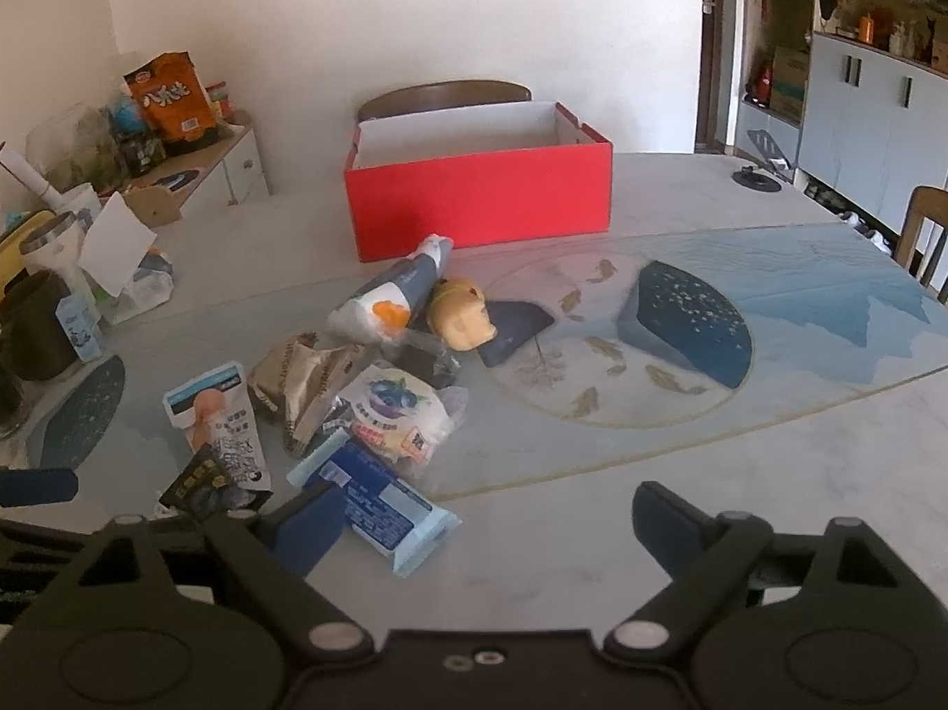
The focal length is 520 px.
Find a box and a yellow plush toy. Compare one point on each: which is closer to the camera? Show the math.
Box: at (476, 175), depth ≈ 46.4 cm
Yellow plush toy: at (458, 310), depth ≈ 36.6 cm
Comparison: 36.6 < 46.4
Answer: yellow plush toy
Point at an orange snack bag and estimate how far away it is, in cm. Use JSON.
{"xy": [168, 91], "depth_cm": 82.6}
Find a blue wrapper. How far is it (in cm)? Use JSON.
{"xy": [388, 514], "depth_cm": 26.6}
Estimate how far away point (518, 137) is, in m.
0.630
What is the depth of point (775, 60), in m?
2.123
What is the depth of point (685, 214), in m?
0.563
